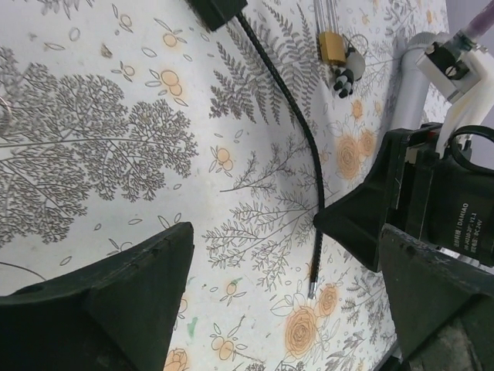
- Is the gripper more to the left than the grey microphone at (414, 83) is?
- yes
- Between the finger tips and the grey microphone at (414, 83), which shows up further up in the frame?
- the grey microphone at (414, 83)
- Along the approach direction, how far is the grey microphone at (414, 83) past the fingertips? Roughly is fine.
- 27 cm
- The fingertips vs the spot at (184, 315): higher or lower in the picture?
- higher
